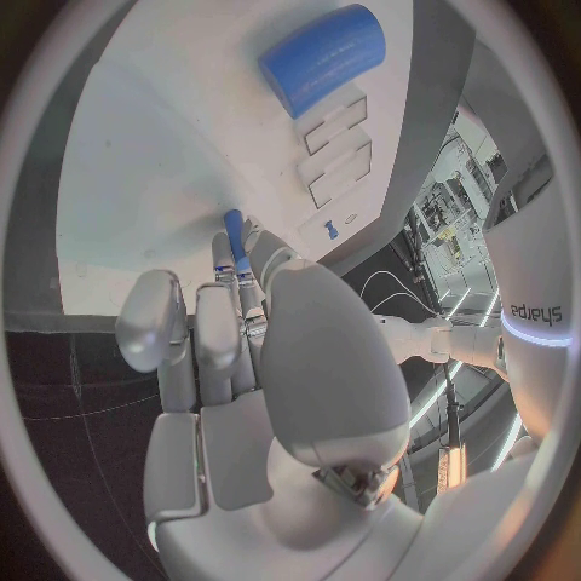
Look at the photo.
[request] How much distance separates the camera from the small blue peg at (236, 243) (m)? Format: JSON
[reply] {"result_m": 0.129}
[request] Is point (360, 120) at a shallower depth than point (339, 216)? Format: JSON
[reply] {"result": true}
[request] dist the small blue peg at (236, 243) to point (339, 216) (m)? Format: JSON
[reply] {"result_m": 0.167}
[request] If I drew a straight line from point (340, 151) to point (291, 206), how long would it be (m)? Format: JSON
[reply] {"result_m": 0.070}
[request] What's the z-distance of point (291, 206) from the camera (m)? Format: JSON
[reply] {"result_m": 0.167}
